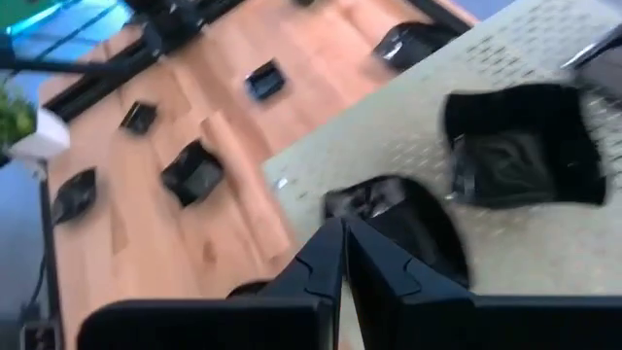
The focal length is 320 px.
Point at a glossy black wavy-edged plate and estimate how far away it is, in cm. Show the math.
Location: (76, 195)
Endpoints: (51, 212), (95, 183)
Span in the image = sqrt((95 - 51)^2 + (212 - 183)^2) = 53 px
Real span: about 9.3 cm
Depth = focal length * real span / span in the image = 320 * 9.3 / 53 = 56.2 cm
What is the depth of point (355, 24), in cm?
53.1
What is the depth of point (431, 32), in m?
0.454
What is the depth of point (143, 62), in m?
0.643
